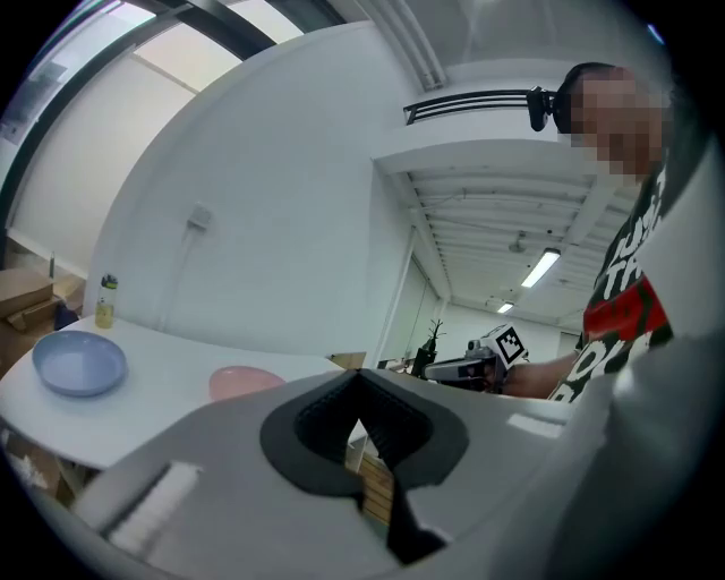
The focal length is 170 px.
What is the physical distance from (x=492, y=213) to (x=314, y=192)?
2.012 metres

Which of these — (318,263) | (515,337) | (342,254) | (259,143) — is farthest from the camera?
(342,254)

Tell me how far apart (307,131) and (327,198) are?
44.7cm

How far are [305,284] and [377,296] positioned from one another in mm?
917

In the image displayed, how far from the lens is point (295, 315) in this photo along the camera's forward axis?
100.6 cm

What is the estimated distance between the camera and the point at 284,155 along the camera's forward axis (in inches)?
29.46

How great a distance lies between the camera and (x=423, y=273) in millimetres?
3427

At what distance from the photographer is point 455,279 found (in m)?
3.960

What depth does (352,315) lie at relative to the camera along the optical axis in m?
1.473

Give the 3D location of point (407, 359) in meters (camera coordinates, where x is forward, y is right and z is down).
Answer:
(3.736, 1.115, 1.671)

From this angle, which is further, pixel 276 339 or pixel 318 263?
pixel 318 263

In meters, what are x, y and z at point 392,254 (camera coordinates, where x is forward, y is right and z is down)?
(1.881, 0.372, -0.380)

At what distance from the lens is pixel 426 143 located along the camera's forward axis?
3.377 feet

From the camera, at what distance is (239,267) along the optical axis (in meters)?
0.710

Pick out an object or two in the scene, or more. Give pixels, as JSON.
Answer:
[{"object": "blue plate", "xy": [80, 363]}]

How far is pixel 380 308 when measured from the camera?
6.099ft

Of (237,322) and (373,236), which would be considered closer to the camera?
(237,322)

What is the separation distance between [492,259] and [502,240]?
668mm
